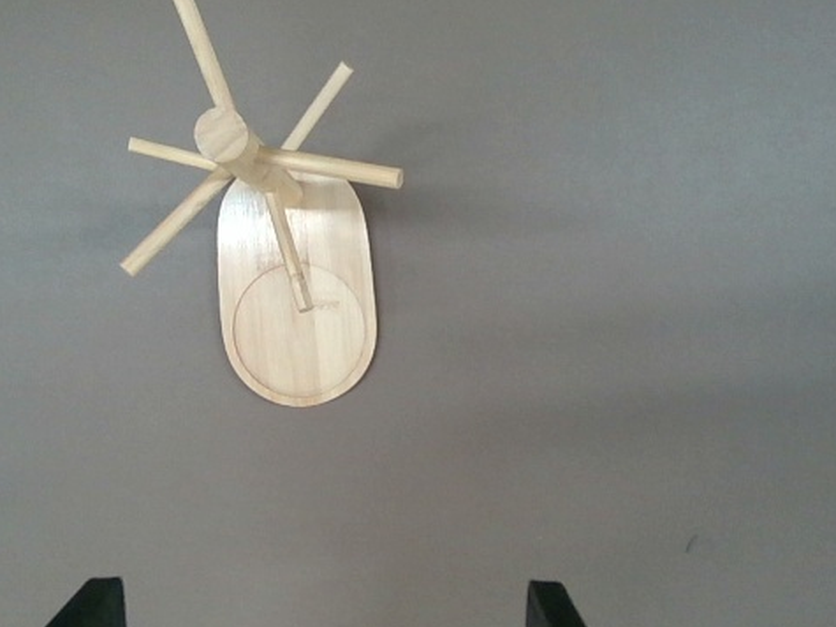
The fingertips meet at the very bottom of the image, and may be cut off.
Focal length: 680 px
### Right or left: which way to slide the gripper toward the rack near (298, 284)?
left

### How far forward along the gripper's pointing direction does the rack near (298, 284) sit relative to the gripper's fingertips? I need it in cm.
28.3 cm

